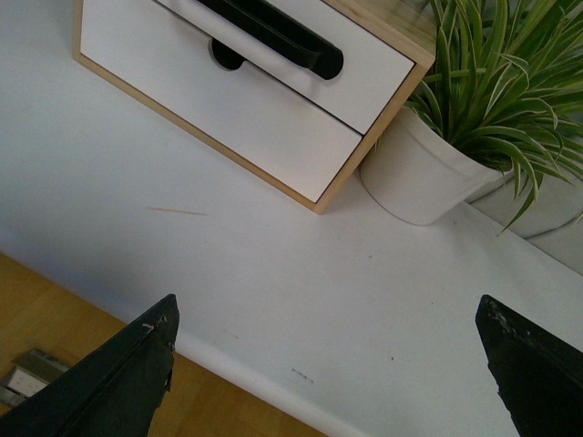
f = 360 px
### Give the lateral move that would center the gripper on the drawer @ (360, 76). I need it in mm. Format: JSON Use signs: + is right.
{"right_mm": 52}

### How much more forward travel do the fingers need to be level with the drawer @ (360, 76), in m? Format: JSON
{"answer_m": 0.271}

